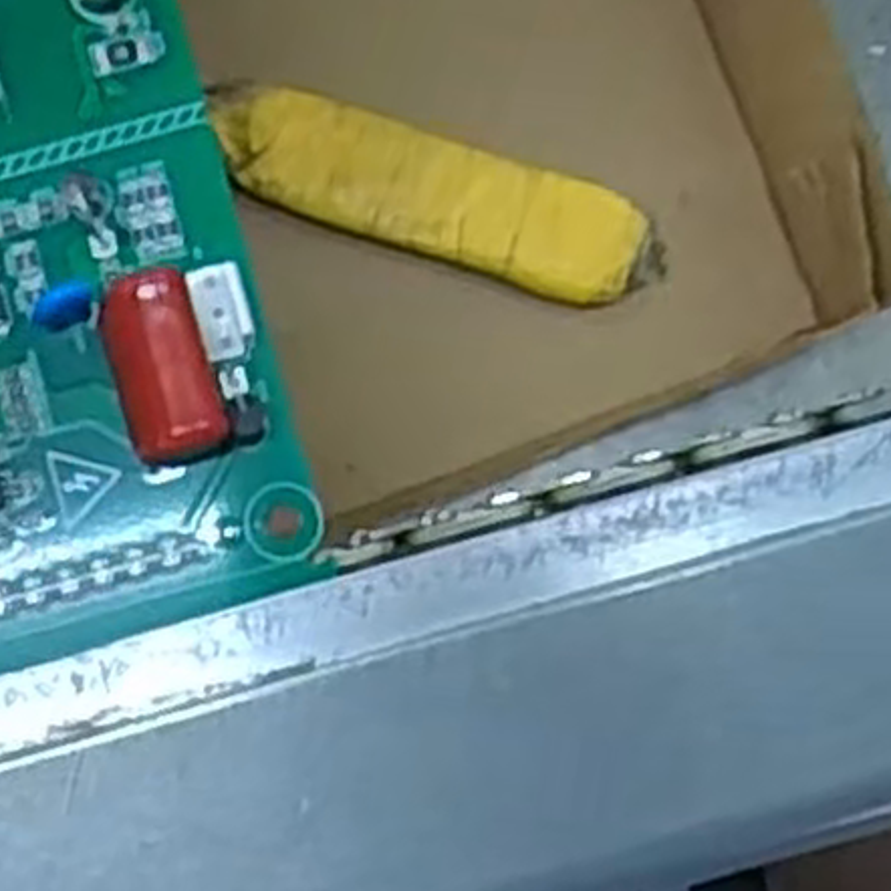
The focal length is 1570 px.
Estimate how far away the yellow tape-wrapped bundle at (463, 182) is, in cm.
30.0
